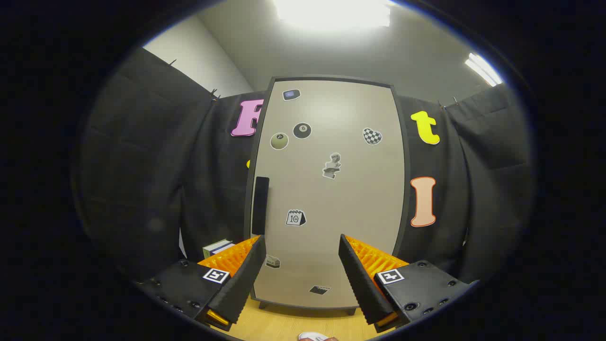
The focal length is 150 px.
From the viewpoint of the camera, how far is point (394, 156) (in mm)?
327

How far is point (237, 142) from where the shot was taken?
3.112 ft

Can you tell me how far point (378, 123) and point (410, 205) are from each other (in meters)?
0.70

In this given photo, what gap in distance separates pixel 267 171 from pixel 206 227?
0.86 metres

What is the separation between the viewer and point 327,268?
31.1 centimetres

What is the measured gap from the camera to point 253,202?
13.17 inches

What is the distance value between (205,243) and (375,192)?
1.08 m

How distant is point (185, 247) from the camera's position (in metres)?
0.74

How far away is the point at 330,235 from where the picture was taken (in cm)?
32.0

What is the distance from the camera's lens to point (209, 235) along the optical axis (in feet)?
2.69

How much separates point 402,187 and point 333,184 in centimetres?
16.8

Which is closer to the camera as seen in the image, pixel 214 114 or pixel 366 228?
pixel 366 228

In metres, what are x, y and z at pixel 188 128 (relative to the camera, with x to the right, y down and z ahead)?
(-0.920, -0.432, 0.885)

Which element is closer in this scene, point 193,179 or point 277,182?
point 277,182

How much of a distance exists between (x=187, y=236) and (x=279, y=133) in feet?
3.52

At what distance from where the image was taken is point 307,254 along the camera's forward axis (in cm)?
32.0

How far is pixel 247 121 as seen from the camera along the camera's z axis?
0.98 m

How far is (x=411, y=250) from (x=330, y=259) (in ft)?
2.61

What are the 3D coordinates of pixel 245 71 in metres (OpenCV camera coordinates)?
(-0.972, -1.891, 1.744)

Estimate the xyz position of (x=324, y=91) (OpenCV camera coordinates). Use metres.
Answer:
(0.047, -0.270, 0.366)

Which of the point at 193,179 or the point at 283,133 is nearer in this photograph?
the point at 283,133
